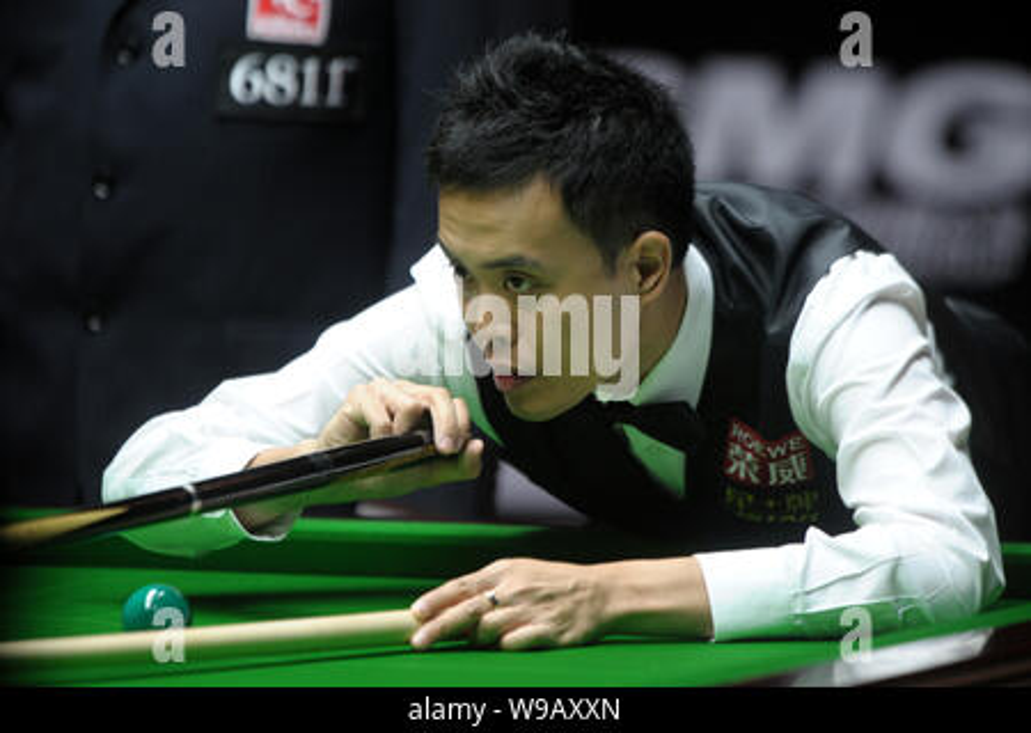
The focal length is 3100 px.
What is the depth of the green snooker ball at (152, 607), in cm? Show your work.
Edges: (122, 610), (190, 606)
True span ~ 9.0 cm
Span in pixels = sqrt((190 - 122)**2 + (610 - 606)**2) = 68 px
Distance from the camera = focal length * true span / span in pixels = 3100 * 9.0 / 68 = 410.3 cm
